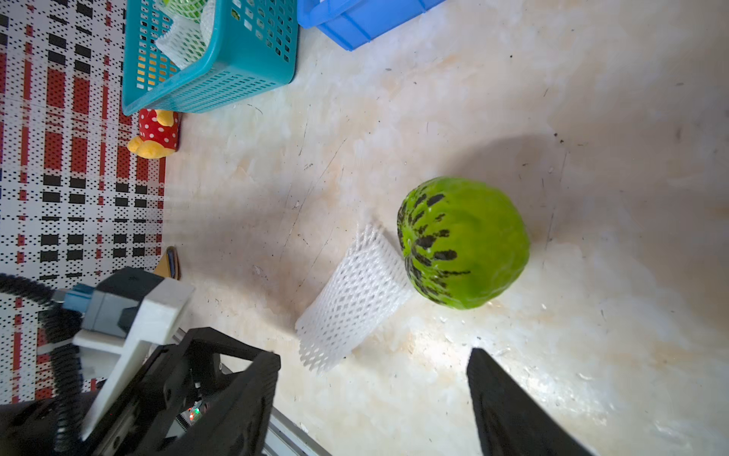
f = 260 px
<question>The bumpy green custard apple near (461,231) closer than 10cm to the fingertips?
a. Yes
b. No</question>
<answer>a.</answer>
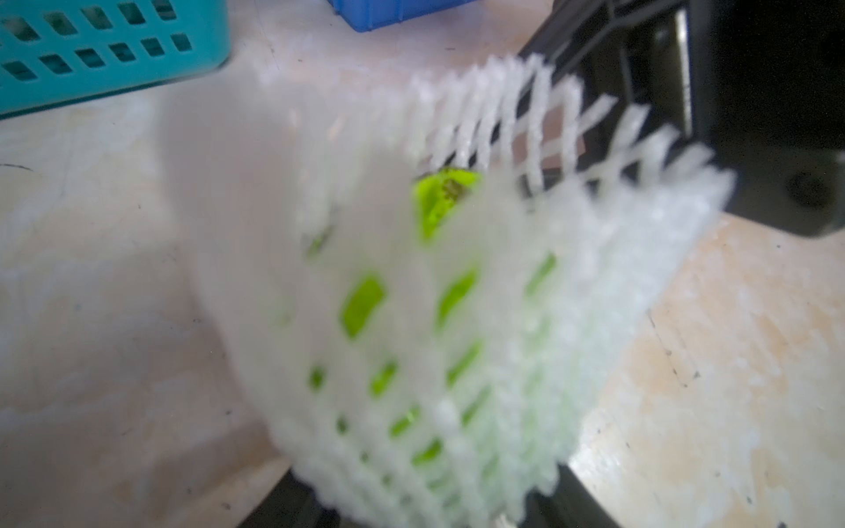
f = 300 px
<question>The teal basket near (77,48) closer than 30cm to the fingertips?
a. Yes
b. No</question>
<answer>a.</answer>
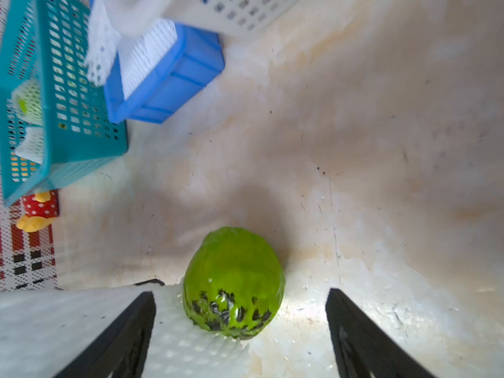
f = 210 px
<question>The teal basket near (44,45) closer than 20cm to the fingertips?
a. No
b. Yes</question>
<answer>a.</answer>
